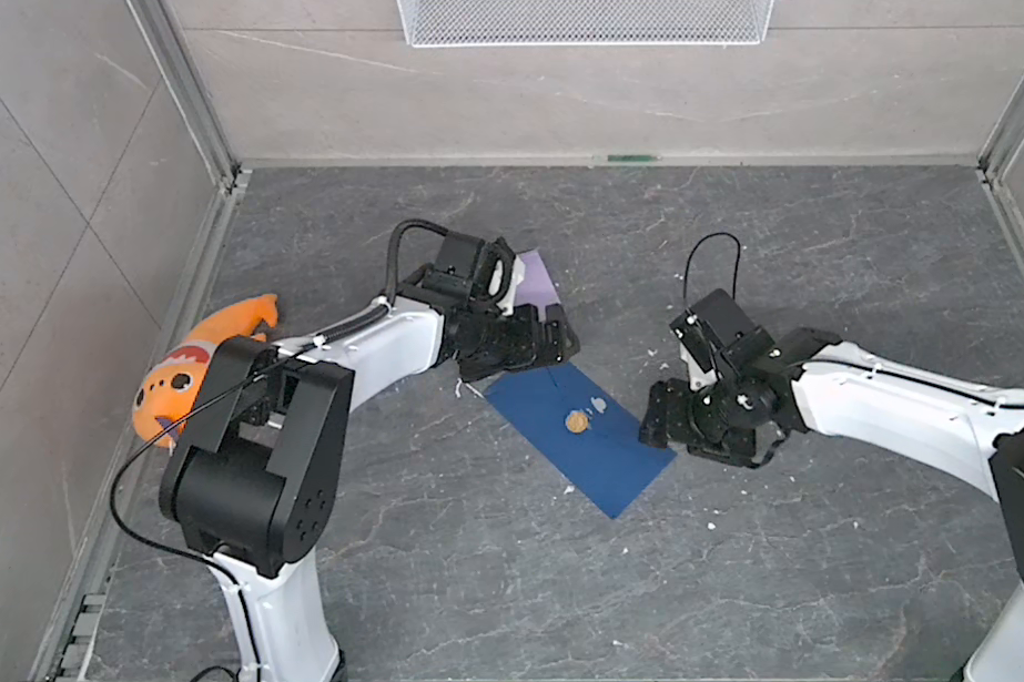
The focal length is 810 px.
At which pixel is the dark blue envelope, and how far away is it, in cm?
(585, 433), 94.8 cm
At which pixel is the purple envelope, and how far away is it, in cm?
(537, 287), 109.8 cm
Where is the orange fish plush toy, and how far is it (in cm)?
(178, 378), 89.2 cm
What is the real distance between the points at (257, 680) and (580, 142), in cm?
83.0
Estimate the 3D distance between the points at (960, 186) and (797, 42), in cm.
35.2
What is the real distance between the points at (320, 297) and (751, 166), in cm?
66.5
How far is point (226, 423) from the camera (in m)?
0.517
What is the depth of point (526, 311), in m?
0.880
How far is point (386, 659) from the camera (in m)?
0.803
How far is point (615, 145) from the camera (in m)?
1.262
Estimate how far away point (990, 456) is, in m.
0.483
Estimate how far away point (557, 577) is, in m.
0.849
